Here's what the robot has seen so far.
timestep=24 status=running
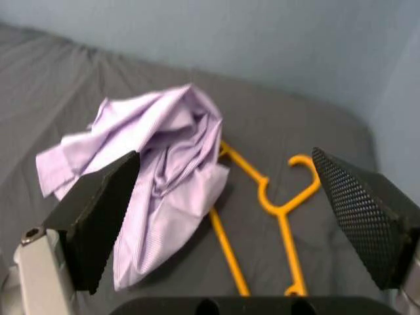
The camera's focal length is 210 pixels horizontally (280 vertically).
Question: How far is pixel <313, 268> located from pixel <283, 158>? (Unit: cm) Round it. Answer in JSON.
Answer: {"answer_cm": 16}

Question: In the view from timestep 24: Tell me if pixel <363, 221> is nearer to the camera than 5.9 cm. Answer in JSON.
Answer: {"answer": false}

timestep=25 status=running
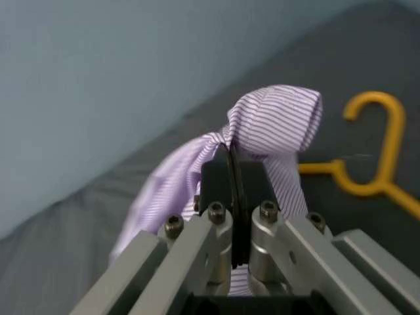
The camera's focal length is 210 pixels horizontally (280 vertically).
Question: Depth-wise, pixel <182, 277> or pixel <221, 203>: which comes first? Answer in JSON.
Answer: {"answer": "pixel <182, 277>"}

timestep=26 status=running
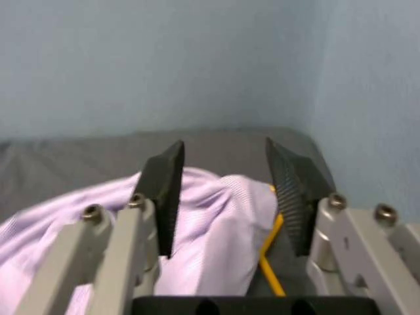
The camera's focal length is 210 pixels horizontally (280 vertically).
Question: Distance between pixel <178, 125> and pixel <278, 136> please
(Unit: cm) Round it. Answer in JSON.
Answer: {"answer_cm": 25}

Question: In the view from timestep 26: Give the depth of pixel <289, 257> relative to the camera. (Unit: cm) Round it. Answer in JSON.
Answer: {"answer_cm": 32}

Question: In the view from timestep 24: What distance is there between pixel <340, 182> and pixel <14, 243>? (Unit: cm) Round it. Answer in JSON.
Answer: {"answer_cm": 48}

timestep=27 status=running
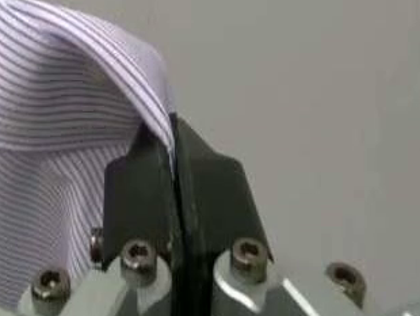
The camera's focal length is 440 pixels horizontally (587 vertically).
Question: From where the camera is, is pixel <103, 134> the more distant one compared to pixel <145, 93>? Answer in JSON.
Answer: {"answer": true}

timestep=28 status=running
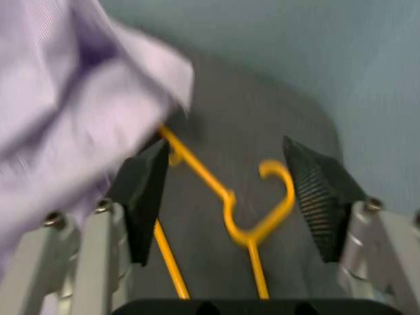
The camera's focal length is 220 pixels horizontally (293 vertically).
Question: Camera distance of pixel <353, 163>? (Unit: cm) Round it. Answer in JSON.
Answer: {"answer_cm": 40}

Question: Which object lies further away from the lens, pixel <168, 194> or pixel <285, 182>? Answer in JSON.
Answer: {"answer": "pixel <285, 182>"}

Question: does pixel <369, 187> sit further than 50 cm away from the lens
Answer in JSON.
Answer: {"answer": false}

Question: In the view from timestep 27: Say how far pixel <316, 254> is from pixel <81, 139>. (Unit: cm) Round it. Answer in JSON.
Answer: {"answer_cm": 52}

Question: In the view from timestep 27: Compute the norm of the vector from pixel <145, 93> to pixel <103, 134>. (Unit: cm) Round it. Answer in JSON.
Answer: {"answer_cm": 3}

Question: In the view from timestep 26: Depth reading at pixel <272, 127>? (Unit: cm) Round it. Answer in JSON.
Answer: {"answer_cm": 53}

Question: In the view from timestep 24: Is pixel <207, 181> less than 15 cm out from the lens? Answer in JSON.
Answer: {"answer": false}

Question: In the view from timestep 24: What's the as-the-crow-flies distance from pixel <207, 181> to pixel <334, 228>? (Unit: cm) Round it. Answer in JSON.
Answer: {"answer_cm": 21}

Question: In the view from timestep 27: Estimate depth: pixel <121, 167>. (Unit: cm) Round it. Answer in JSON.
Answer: {"answer_cm": 12}

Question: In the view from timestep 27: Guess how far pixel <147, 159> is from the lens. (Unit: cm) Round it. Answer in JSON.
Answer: {"answer_cm": 12}

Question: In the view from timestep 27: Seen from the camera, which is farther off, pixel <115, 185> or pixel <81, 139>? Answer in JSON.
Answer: {"answer": "pixel <81, 139>"}

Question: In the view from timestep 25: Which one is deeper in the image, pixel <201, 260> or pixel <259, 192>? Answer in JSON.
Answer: {"answer": "pixel <259, 192>"}

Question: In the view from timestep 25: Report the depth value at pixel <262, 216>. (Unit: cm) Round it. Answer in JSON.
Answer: {"answer_cm": 10}

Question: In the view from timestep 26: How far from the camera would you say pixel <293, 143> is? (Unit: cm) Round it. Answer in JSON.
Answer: {"answer_cm": 50}

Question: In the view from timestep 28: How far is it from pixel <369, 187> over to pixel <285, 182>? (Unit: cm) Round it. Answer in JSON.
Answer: {"answer_cm": 13}

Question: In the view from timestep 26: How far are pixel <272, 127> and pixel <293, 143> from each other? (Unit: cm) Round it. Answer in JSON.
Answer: {"answer_cm": 6}

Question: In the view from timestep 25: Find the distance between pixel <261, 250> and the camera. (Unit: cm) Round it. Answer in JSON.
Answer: {"answer_cm": 10}

